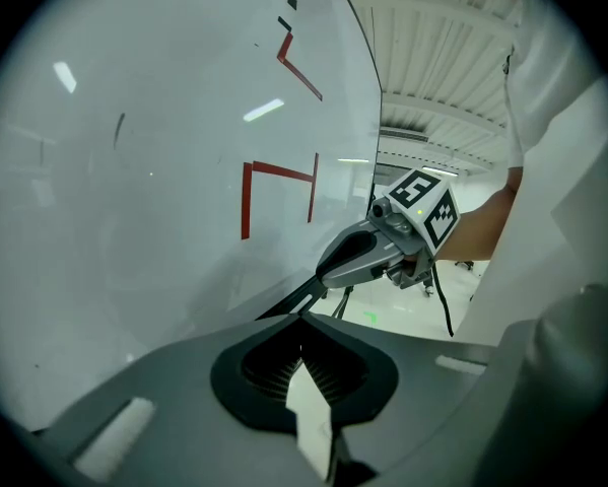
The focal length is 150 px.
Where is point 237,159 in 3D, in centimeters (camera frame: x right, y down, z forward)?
(-6.3, -7.8, 12.6)

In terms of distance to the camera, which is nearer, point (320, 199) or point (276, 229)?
point (276, 229)

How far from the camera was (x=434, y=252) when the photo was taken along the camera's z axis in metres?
0.149

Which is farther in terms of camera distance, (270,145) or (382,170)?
(382,170)

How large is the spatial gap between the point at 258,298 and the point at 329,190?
0.253 meters

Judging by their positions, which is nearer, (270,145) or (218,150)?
(218,150)

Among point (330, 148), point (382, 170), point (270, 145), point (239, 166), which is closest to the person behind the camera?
point (239, 166)

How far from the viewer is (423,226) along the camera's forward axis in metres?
0.132

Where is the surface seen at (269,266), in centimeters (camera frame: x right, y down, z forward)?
(-4.9, 3.3, 21.3)

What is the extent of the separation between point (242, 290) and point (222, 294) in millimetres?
28

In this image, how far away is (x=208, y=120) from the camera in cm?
9.0

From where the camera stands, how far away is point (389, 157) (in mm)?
4203

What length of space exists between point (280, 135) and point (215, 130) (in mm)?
84

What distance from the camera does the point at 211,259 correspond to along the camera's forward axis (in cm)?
13.2

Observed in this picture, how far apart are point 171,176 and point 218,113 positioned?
66mm

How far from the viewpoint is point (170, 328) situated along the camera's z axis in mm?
103

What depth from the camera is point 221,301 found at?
6.01 inches

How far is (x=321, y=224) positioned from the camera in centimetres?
32.6

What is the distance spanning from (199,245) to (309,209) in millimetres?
189

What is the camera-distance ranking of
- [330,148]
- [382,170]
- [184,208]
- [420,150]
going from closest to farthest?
[184,208] → [330,148] → [420,150] → [382,170]

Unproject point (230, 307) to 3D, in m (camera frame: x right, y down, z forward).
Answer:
(-0.088, 0.078, 0.166)

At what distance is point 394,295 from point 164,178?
255.2cm

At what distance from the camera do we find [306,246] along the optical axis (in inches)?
11.52
